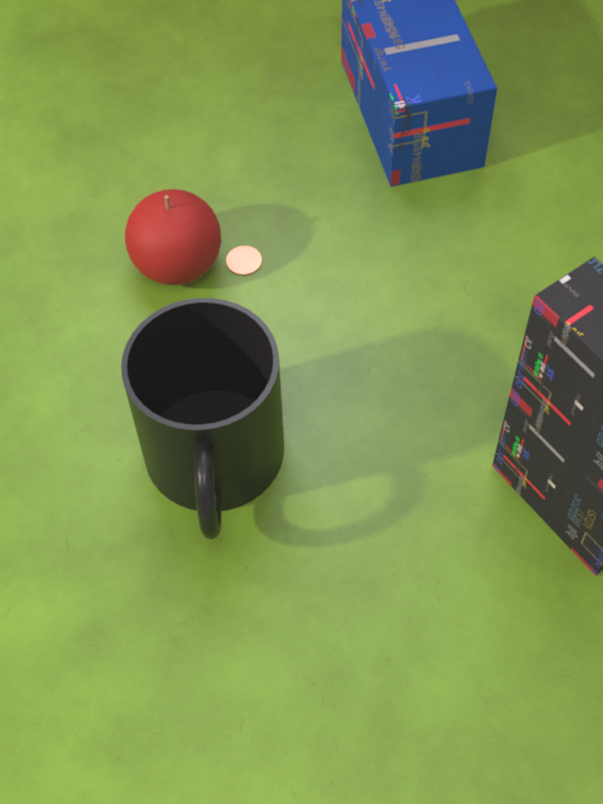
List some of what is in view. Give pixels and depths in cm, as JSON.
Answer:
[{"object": "coin", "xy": [243, 261], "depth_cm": 77.9}, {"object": "mug", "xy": [202, 385], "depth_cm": 71.9}]

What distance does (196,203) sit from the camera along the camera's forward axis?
2.430 ft

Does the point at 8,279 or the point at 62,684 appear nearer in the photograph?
the point at 62,684

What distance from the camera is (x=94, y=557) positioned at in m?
0.674

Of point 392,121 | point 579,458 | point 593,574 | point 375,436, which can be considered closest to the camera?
point 579,458

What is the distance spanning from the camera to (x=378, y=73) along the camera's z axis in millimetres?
774

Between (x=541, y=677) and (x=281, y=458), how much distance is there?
0.620 ft

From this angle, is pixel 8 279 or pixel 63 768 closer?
pixel 63 768

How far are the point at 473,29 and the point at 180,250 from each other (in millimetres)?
317

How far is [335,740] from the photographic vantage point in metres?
0.618

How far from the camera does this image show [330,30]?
2.932ft

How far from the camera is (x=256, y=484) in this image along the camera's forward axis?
67.8 cm

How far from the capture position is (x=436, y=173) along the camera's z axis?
81.2 cm

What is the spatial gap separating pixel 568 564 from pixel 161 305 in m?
0.299

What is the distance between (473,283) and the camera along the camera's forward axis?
30.28 inches

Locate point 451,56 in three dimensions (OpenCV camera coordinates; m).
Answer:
(0.096, -0.222, 0.772)

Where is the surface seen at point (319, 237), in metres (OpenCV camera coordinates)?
(0.012, -0.108, 0.791)

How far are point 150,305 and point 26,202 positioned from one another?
4.92 inches
